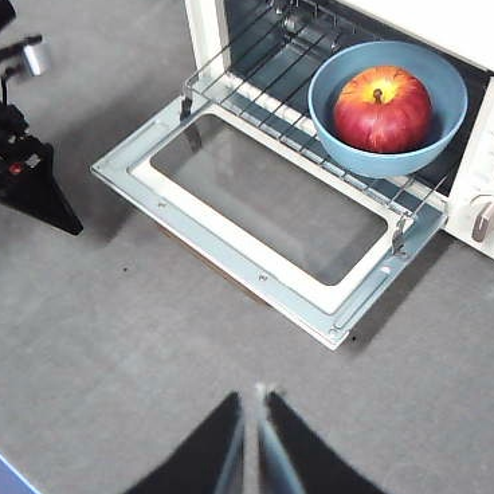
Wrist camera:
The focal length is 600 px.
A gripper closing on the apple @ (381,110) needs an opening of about 7 cm.
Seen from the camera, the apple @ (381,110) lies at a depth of 45 cm.
